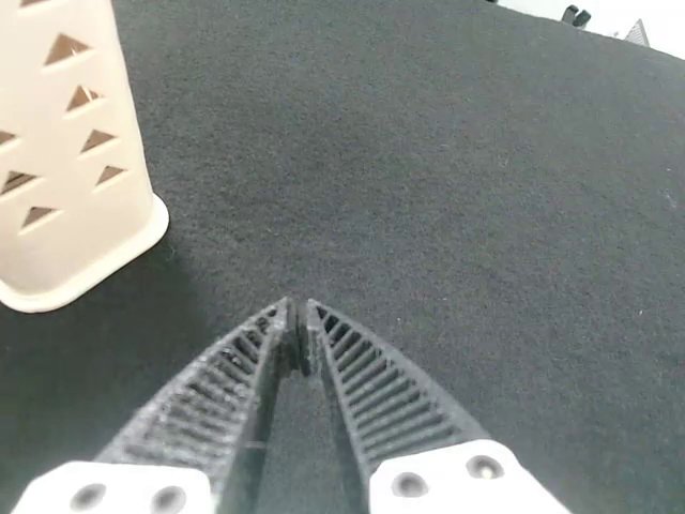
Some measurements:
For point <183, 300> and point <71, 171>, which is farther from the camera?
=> point <183, 300>
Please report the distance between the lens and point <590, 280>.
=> ~22.3 cm
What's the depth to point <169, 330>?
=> ~18.6 cm
